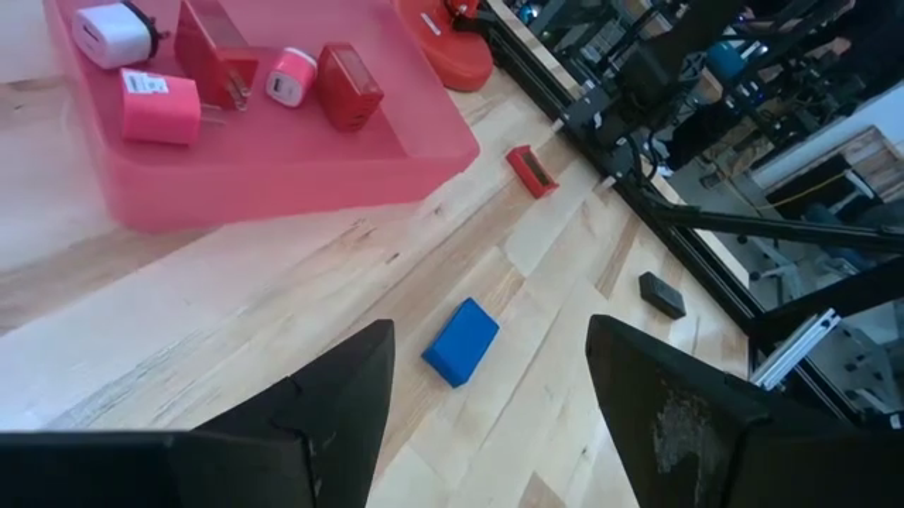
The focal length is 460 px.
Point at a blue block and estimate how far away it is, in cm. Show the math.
Position in the image: (454, 354)
Edge pixels: (444, 328), (481, 357)
Span in pixels = sqrt((481 - 444)^2 + (357 - 328)^2) = 47 px
Real span ≈ 3.5 cm
Distance = focal length * real span / span in pixels = 460 * 3.5 / 47 = 34.3 cm
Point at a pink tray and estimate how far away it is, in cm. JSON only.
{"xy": [205, 185], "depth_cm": 23.6}
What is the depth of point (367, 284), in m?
0.332
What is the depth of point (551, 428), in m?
0.364
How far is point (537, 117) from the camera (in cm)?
64.4
